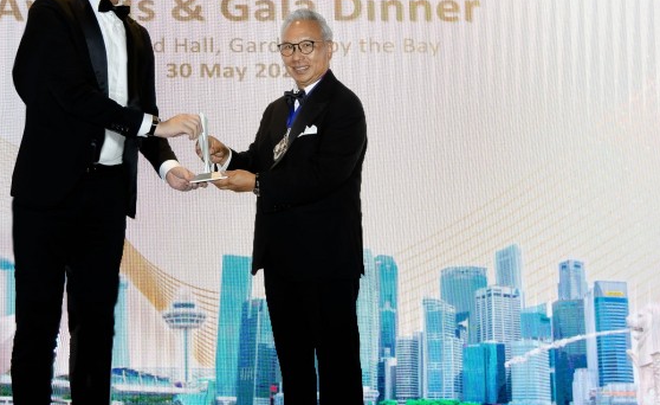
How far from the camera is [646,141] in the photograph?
14.1ft

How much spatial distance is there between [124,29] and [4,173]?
139cm

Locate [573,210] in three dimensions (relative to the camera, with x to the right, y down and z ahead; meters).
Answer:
(1.06, 0.03, 4.26)

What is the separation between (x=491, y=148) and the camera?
167 inches

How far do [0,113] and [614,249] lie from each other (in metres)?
2.79

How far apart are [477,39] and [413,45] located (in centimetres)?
28

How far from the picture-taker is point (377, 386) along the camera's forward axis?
420cm

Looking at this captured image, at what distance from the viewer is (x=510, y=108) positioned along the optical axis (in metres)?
4.24

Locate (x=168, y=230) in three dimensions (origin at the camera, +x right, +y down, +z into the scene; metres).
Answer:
(-0.72, 0.12, 4.13)

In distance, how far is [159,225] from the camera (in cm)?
413

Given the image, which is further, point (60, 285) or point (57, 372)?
point (57, 372)

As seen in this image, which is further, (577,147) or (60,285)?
(577,147)

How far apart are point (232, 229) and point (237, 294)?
0.94ft

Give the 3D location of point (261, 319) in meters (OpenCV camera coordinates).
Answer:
(-0.30, 0.51, 4.16)

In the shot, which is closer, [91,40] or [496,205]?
[91,40]

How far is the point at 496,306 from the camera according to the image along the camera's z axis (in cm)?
423

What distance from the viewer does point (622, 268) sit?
4279mm

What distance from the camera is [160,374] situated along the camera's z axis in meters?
4.11

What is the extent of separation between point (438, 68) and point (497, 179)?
56 centimetres

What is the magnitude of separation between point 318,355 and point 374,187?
4.13ft

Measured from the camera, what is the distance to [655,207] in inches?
169
